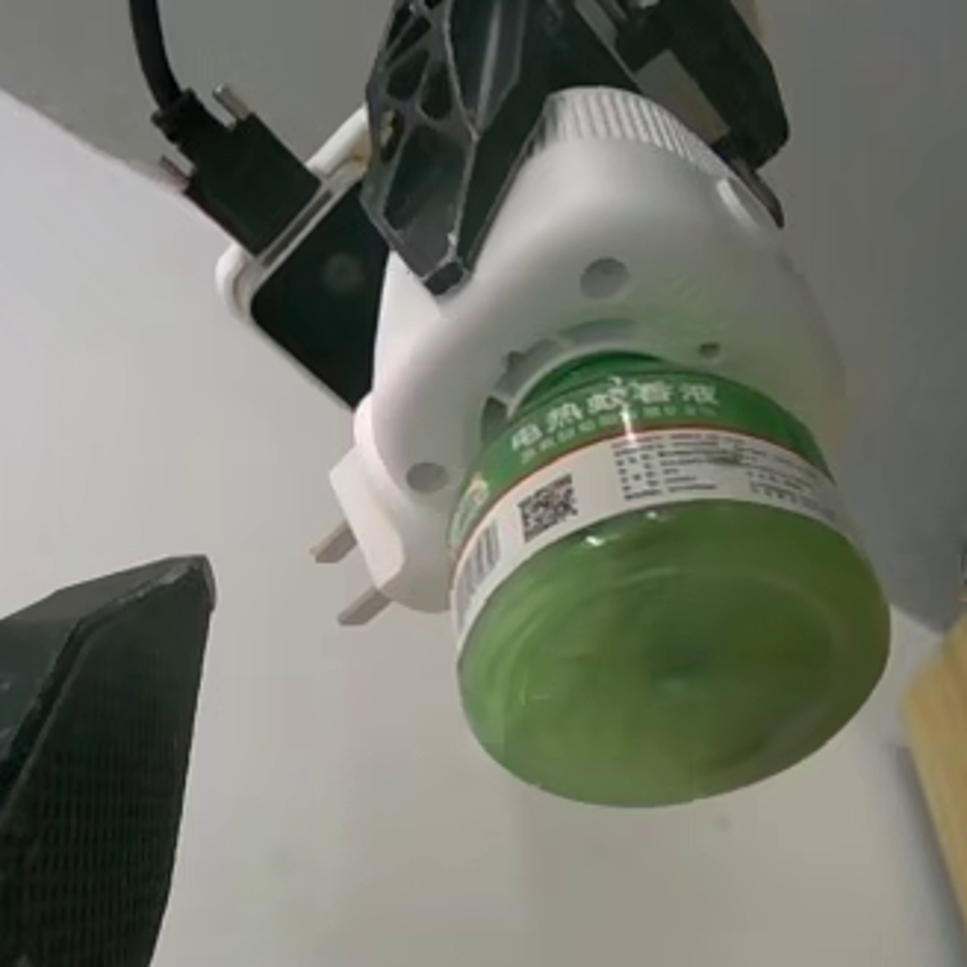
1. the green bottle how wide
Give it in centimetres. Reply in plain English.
The green bottle has a width of 4.1 centimeters.
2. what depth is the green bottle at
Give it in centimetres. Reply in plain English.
From the viewpoint of this photo, the green bottle is 10.7 centimeters away.
